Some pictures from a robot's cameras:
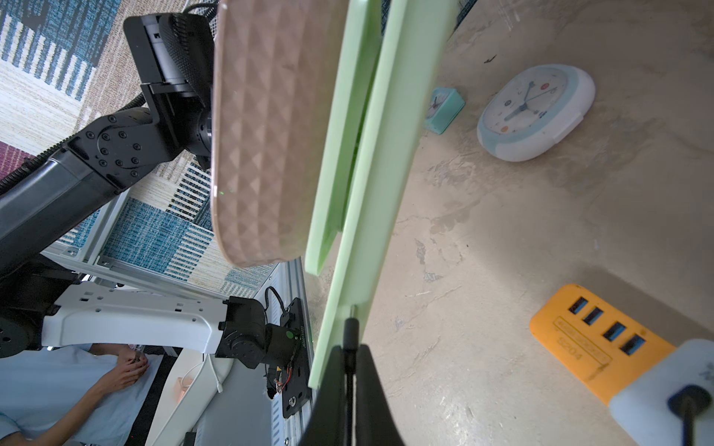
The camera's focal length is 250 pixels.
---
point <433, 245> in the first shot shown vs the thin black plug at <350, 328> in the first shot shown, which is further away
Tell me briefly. It's point <433, 245> in the first shot shown.
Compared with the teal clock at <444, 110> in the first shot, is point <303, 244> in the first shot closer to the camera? Yes
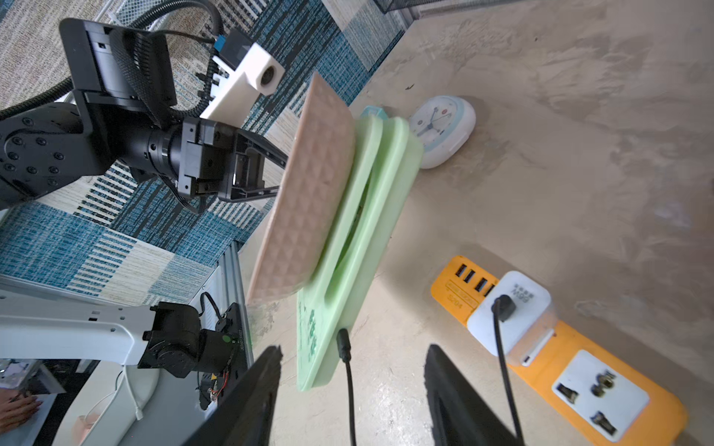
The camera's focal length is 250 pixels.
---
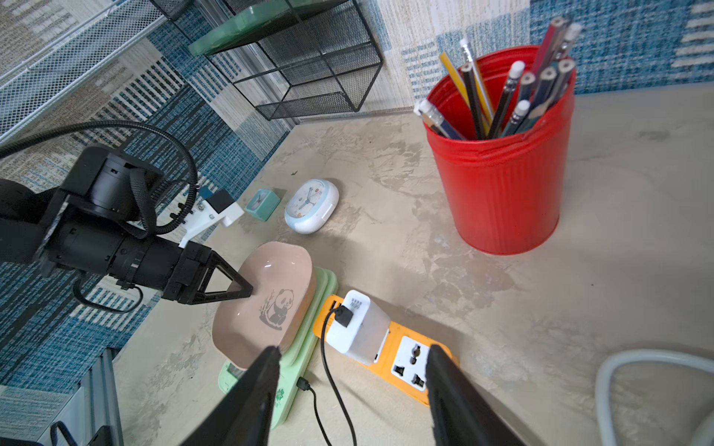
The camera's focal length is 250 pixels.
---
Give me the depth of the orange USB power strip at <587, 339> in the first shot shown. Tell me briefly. 171 mm, roughly.
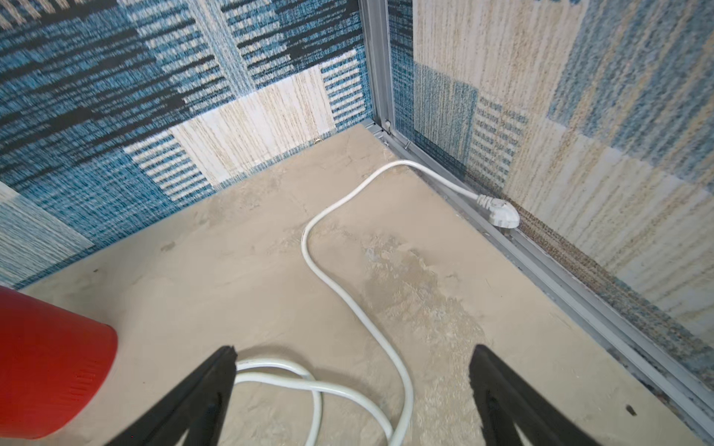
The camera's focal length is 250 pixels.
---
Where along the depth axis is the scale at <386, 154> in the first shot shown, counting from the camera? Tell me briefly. That's 91 mm.
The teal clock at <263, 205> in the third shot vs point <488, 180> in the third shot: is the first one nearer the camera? No
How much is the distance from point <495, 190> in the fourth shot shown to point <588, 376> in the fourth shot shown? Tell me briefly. Roughly 216 mm.
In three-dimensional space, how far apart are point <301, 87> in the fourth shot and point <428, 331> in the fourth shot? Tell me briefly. Roughly 413 mm.
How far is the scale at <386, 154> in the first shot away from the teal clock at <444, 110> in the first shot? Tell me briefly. My estimate is 372 mm.
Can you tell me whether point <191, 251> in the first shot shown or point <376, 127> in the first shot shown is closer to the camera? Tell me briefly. Point <376, 127> in the first shot shown, by the look of it.
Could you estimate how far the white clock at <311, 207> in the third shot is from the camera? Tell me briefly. The camera is 445 mm from the white clock at <311, 207> in the third shot.
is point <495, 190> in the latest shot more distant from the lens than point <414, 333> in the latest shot Yes
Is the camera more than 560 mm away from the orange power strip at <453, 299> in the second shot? No
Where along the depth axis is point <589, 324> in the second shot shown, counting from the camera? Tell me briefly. It's about 196 mm away.
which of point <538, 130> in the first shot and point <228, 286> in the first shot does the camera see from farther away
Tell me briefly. The more distant is point <228, 286> in the first shot.
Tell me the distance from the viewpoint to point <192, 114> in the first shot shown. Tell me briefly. I'd say 276 mm.
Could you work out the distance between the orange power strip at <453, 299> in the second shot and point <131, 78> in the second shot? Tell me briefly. That's roughly 344 mm.
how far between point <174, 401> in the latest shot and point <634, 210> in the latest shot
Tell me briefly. Roughly 325 mm in a straight line.
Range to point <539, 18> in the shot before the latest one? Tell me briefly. Around 330 mm.
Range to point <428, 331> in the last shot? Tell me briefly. The camera is 243 mm from point <428, 331> in the last shot.
